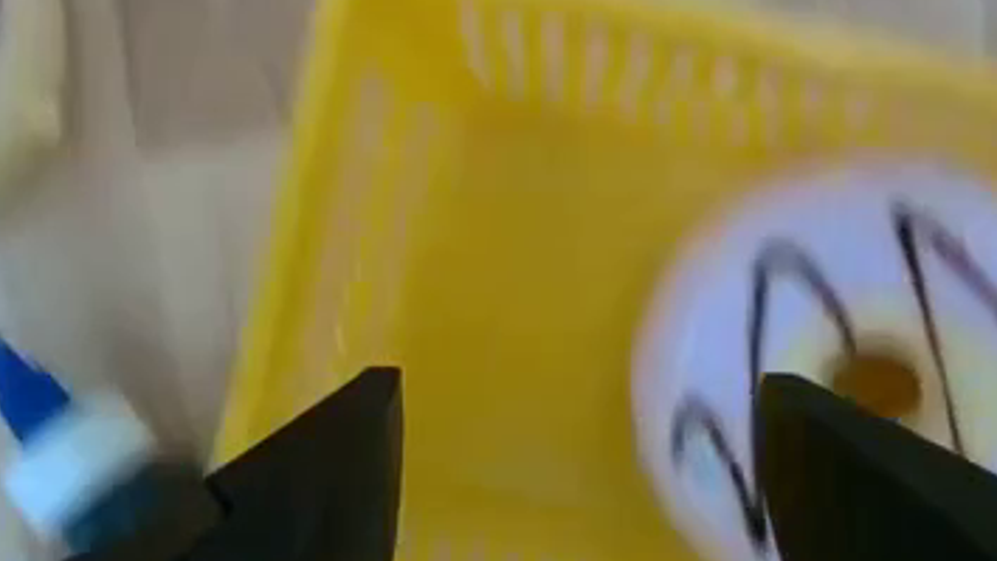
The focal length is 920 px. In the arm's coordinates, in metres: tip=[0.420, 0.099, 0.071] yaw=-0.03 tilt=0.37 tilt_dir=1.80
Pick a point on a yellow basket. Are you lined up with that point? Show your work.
Yellow basket: pixel (437, 249)
Where the gripper would land: (587, 341)
Gap right in the picture ≈ -0.031 m
Gap up in the picture ≈ 0.019 m
Picture right, in the arm's axes = (cos(yaw), sin(yaw)) = (cos(-0.03), sin(-0.03)) = (1.000, -0.030)
Picture up, in the arm's axes = (-sin(yaw), cos(yaw)) = (0.030, 1.000)
Move = gap right * picture right + gap up * picture up = -0.031 * (1.000, -0.030) + 0.019 * (0.030, 1.000) = (-0.030, 0.020) m
New position = tip + move = (0.420, 0.099) + (-0.030, 0.020) = (0.390, 0.119) m
Length of the move = sqrt((-0.030)^2 + 0.020^2) = 0.036 m
Lined up (within 0.02 m)? 0.036 >= 0.02, so no
